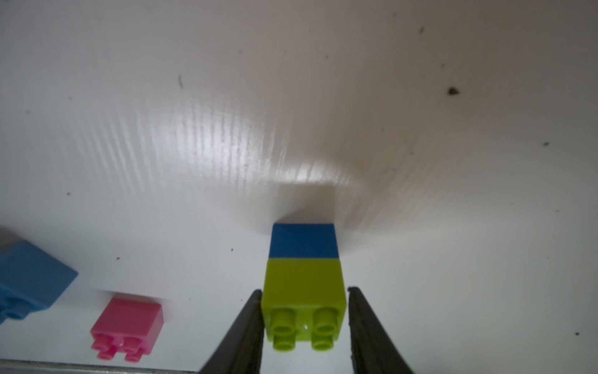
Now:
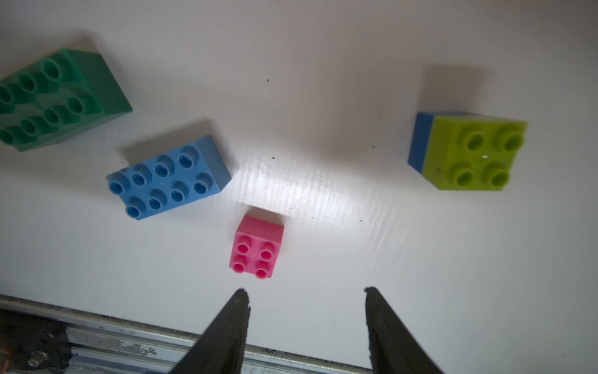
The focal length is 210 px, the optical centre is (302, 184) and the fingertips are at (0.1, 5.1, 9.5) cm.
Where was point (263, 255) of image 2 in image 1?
[129, 346]
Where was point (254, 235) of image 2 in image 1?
[115, 331]
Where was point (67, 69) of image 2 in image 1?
out of view
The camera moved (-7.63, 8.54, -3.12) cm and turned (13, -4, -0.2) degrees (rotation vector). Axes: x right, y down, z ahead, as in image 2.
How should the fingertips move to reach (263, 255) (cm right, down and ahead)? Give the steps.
In image 1: (129, 346)
Lens distortion: small
Without the rotation = (129, 346) rotated by (-13, 4, 0.2) degrees = (115, 424)
Shift in y = 424 - 255 = 169 px
Pixels from centre = 424 - 184 = 240 px
Depth = (focal length · move down - pixels from centre · move ahead) / shift = (210 · 8.54 - 240 · (-3.12)) / 169 = (1793.4 - (-748.8)) / 169 = 2542.2 / 169 = 15.0 cm
Right of the camera ≈ -2.8 cm
Down from the camera ≈ 4.7 cm
From the fingertips = (right, down, depth) - fingertips = (-2.8, 4.7, 15.0) - (0.1, 5.1, 9.5) = (-2.9, -0.4, 5.5) cm
Between the fingers? no
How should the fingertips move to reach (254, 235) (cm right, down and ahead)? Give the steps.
In image 1: (115, 331)
Lens distortion: small
Without the rotation = (115, 331) rotated by (-13, 4, 0.2) degrees = (104, 402)
Shift in y = 402 - 235 = 167 px
Pixels from centre = 402 - 184 = 218 px
Depth = (focal length · move down - pixels from centre · move ahead) / shift = (210 · 8.54 - 218 · (-3.12)) / 167 = (1793.4 - (-680.16)) / 167 = 2473.56 / 167 = 14.8 cm
Right of the camera ≈ -3.3 cm
Down from the camera ≈ 3.4 cm
From the fingertips = (right, down, depth) - fingertips = (-3.3, 3.4, 14.8) - (0.1, 5.1, 9.5) = (-3.4, -1.7, 5.3) cm
Between the fingers? no
